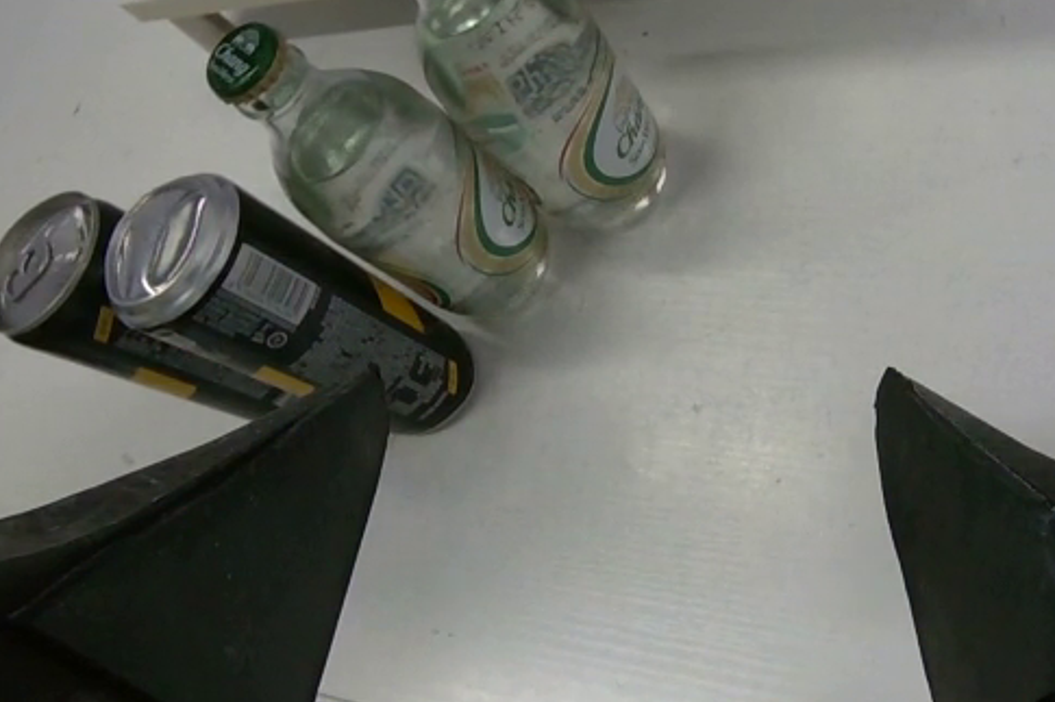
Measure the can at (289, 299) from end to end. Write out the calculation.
True size ≈ 14.9 cm
Opposite edges: (117, 226), (473, 379)
Size in pixels = √((473 - 117)² + (379 - 226)²) = 387 px
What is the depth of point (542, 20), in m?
0.289
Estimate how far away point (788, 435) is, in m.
0.330
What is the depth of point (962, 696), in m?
0.106
